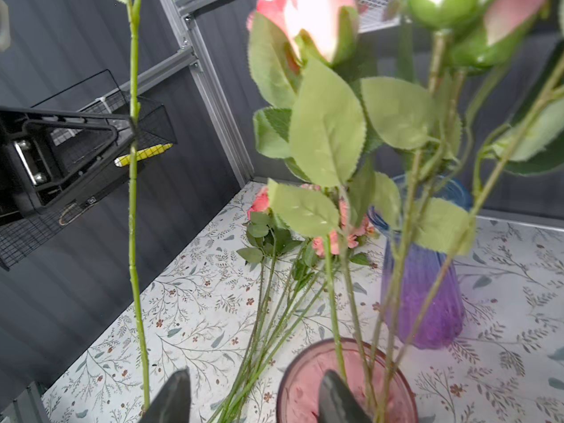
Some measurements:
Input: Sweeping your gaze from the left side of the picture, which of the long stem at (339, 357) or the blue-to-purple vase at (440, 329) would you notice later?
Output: the blue-to-purple vase
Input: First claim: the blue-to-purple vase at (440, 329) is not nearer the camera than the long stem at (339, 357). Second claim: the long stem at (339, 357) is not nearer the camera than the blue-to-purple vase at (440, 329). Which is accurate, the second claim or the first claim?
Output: the first claim
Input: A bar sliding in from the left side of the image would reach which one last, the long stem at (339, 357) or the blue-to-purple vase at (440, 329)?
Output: the blue-to-purple vase
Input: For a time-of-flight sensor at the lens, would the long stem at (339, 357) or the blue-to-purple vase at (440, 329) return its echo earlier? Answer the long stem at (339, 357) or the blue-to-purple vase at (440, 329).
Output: the long stem
